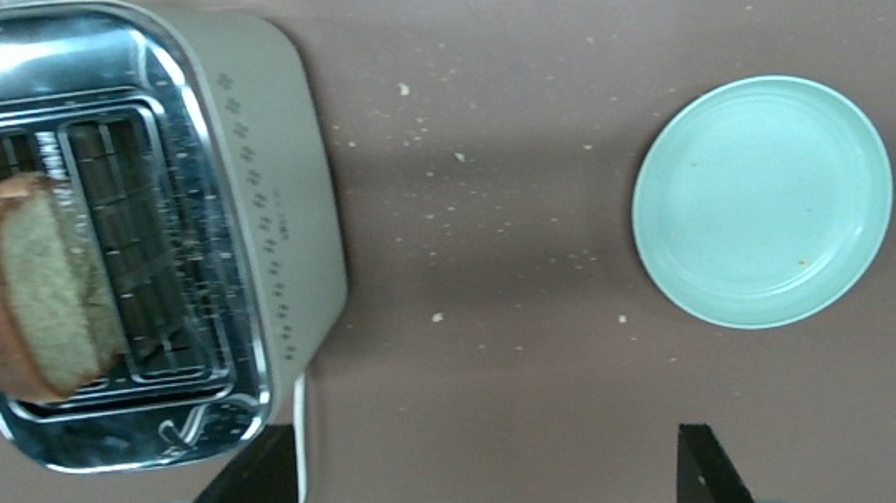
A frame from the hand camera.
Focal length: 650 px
The segment joining the plate at (x=763, y=199) and the toaster at (x=175, y=115) has a length of 16 inches.
Edge to edge, the plate spans 8 inches.
The distance from the camera to the bread comes out to 12 inches.
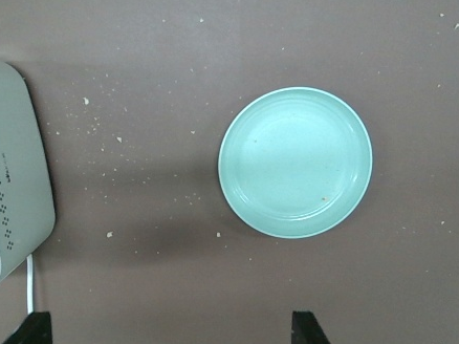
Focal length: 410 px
Edge to edge, the blue plate spans 8 inches.
The distance from the camera to the blue plate comes out to 21 inches.
